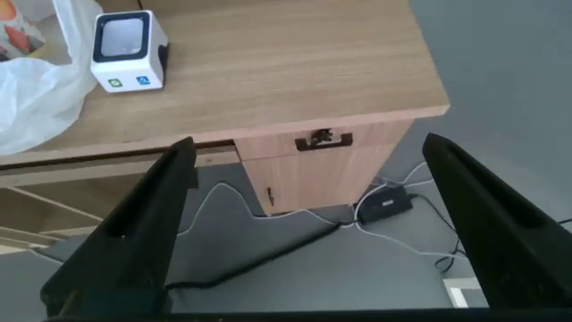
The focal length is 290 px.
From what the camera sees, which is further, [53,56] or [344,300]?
[344,300]

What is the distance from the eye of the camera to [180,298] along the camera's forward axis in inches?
41.39

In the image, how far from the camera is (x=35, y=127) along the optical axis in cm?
42.7

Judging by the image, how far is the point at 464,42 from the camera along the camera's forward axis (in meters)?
1.498

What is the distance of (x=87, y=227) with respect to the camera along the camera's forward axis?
1.005 metres

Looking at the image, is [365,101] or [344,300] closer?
[365,101]

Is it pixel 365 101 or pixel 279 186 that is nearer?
pixel 365 101

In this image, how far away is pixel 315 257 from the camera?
110.8 cm

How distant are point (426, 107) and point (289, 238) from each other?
30.73 inches

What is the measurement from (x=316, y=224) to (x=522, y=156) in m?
0.964

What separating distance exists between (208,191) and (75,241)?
0.525 m

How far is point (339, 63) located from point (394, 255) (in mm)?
868

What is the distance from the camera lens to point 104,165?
1.839 ft

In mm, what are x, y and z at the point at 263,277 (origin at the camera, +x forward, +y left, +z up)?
(1075, 78, -435)

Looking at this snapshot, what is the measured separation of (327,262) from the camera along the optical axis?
43.38 inches

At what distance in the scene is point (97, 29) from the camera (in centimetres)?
46.3

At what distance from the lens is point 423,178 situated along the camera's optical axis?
122.9 centimetres

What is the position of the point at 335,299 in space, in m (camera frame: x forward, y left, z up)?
(1.052, -0.184, -0.505)

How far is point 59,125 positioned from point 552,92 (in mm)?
1922

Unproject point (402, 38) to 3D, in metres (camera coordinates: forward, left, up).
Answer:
(0.527, -0.214, 0.218)

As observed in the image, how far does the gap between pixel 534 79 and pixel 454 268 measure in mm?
1062

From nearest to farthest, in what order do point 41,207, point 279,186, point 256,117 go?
point 256,117, point 279,186, point 41,207

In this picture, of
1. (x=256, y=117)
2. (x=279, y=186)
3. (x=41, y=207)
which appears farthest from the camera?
(x=41, y=207)
